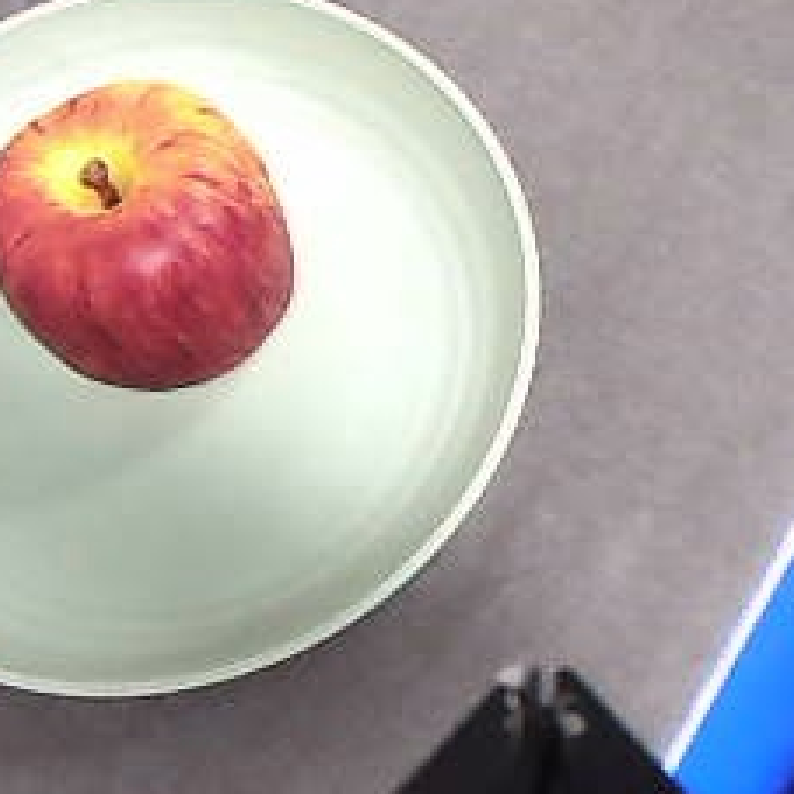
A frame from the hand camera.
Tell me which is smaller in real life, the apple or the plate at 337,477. The apple
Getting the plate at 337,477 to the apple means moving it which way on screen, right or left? Left
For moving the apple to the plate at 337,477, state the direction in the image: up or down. Down
